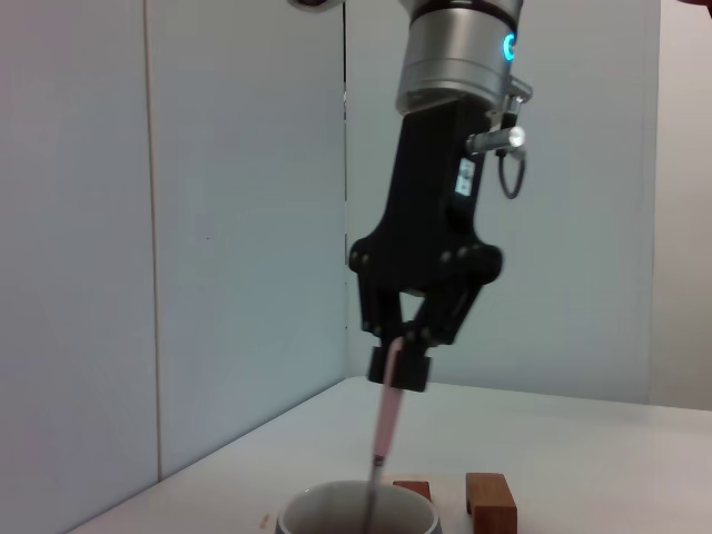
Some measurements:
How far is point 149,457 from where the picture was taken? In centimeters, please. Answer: Approximately 59.7 cm.
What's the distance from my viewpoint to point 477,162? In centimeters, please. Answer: Somewhere near 35.9 cm.
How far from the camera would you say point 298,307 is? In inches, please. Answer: It's about 33.5 in away.
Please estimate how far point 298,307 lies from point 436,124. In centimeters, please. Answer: roughly 52.3 cm
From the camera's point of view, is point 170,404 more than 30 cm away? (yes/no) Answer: Yes
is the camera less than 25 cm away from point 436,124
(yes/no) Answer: No
